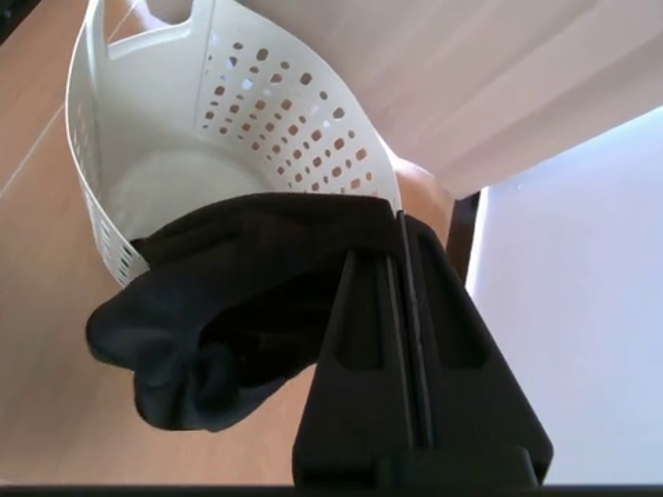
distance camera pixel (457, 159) 103.5cm
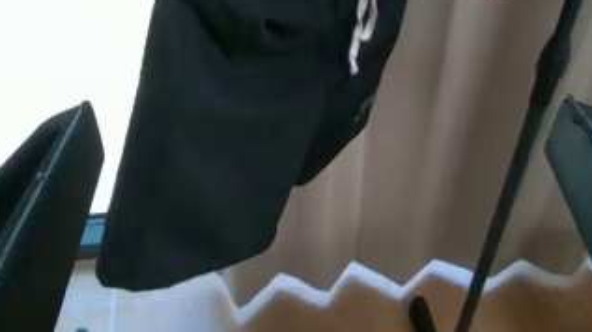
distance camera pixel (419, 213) 133.1cm
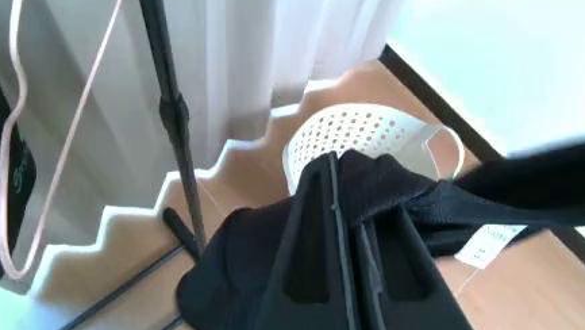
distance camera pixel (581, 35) 109.8cm
